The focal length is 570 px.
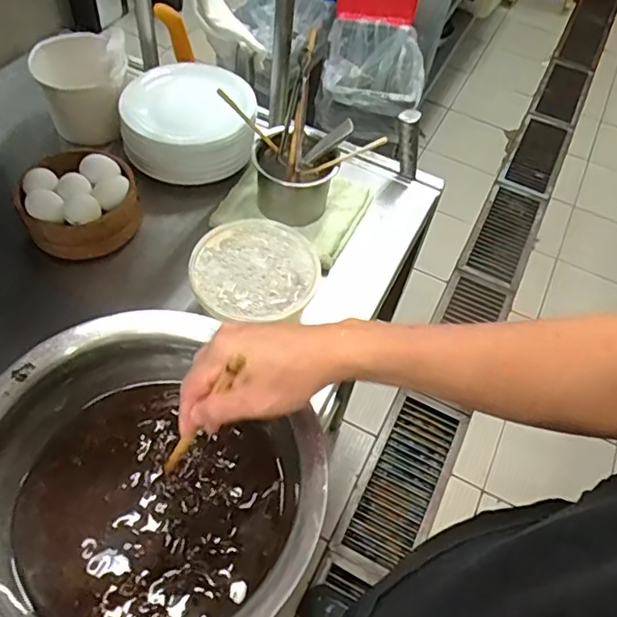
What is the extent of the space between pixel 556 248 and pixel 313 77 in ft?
3.451

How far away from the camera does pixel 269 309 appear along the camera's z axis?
0.624 metres

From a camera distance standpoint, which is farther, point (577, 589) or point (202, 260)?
point (202, 260)

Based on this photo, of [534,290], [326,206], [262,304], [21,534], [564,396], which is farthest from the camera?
[534,290]

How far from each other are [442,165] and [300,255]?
68.75 inches

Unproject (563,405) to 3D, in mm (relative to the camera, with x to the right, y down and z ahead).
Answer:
(180, 69, 402)

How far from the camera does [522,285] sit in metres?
1.907

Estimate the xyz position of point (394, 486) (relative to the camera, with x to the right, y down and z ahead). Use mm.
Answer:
(227, 471, 1504)

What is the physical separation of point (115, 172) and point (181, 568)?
0.498m

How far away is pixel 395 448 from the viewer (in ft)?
4.977

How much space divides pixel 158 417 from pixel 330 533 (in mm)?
960

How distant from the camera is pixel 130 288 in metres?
0.736

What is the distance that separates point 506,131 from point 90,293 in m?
2.120

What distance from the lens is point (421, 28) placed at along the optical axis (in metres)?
1.779

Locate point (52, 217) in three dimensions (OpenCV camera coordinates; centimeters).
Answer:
(-31.1, -11.0, 69.2)

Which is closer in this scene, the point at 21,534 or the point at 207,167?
the point at 21,534

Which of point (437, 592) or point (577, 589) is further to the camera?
point (437, 592)

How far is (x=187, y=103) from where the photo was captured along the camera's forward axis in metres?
0.813

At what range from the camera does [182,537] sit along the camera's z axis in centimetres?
51.1

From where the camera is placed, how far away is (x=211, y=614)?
483 millimetres

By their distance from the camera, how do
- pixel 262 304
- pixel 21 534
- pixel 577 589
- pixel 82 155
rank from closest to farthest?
pixel 577 589, pixel 21 534, pixel 262 304, pixel 82 155

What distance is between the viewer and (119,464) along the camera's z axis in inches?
21.17

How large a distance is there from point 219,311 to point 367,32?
1413 millimetres
